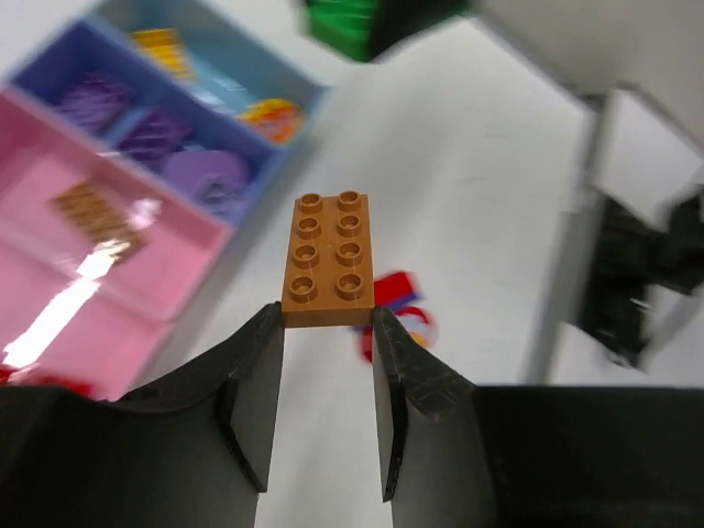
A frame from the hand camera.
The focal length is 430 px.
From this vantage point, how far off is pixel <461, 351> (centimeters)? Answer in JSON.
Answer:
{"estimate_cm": 42.4}
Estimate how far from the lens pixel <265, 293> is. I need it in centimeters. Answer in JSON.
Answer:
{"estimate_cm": 36.7}
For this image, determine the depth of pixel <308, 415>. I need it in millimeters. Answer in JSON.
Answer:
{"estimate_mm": 355}
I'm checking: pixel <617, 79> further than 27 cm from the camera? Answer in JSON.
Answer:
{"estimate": true}
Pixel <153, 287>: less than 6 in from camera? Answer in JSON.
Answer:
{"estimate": false}
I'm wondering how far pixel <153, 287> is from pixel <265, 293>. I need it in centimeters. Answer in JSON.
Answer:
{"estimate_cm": 8.8}
